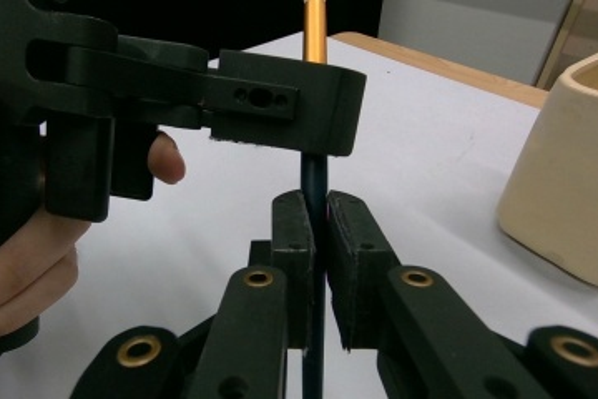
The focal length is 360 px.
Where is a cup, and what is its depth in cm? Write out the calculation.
Position in the image: (567, 208)
Endpoints: (566, 68), (566, 270)
Size in the image = 270 - 68 = 202 px
Physical size ~ 11.5 cm
Depth = focal length * physical size / size in the image = 360 * 11.5 / 202 = 20.5 cm
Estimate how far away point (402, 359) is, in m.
0.064
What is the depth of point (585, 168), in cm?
18.2
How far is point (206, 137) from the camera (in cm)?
36.3
